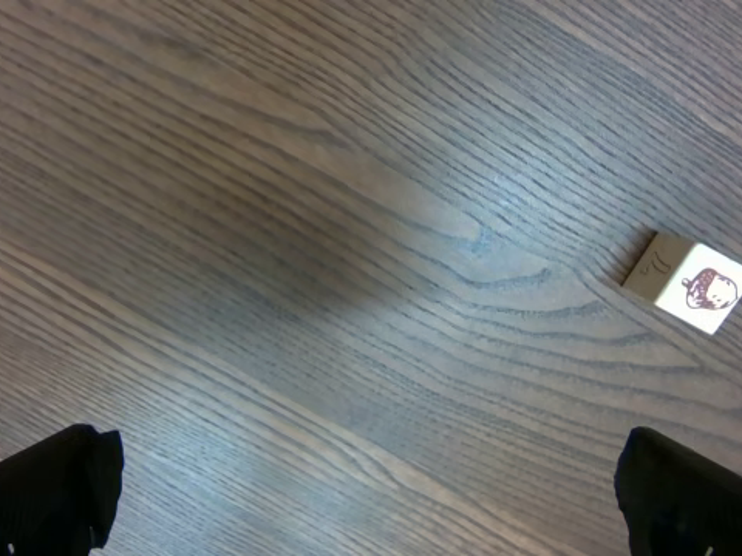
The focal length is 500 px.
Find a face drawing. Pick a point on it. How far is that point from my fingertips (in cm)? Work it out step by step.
Where the fingertips would meet: at (345, 456), depth ≈ 9.5 cm
Face drawing: at (713, 294), depth ≈ 20.6 cm
Ahead = object depth - fingertip depth = 20.6 - 9.5 = 11.1 cm
Right of the fingertips ≈ 15.2 cm
Down from the fingertips ≈ -2.7 cm
Distance = √(ahead² + right² + down²) = √(11.1² + 15.2² + (-2.7)²) = 19.0 cm
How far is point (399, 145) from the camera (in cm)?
22.4
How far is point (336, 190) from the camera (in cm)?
22.9
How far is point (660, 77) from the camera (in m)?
0.216
